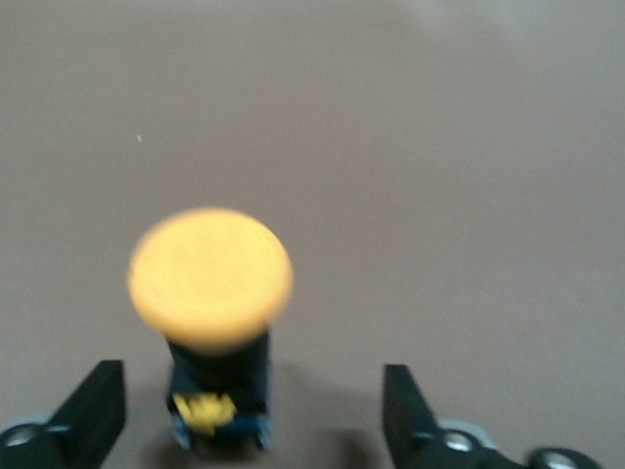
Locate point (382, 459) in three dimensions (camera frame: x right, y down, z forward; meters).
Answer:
(0.022, 0.072, 0.160)

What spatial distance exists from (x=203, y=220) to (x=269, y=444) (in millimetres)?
82

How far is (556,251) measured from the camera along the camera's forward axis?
9.02 inches

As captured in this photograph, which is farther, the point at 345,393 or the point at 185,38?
the point at 185,38

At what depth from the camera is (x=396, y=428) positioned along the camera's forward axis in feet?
0.459

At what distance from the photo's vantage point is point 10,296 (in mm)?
198

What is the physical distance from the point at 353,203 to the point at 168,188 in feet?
0.317

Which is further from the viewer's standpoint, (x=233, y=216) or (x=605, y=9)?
(x=605, y=9)

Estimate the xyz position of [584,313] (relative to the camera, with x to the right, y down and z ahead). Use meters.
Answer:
(0.110, 0.032, 0.204)

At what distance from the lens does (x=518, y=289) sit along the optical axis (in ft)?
0.696

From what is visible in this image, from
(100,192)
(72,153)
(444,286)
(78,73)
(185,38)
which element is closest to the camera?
(444,286)

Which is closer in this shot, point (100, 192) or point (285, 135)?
point (100, 192)

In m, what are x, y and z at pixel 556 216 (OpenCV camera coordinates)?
(0.120, -0.009, 0.246)

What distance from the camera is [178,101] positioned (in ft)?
1.037

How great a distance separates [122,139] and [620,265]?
0.875 feet

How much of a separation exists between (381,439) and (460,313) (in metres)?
0.064

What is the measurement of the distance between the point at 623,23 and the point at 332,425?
440 mm

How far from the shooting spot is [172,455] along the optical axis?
15.7 cm

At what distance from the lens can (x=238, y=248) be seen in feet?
0.395

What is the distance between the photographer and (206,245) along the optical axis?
0.121 meters

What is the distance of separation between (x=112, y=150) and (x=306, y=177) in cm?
11.5

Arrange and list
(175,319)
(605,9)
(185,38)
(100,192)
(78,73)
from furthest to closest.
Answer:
1. (605,9)
2. (185,38)
3. (78,73)
4. (100,192)
5. (175,319)

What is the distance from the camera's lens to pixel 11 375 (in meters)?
0.173
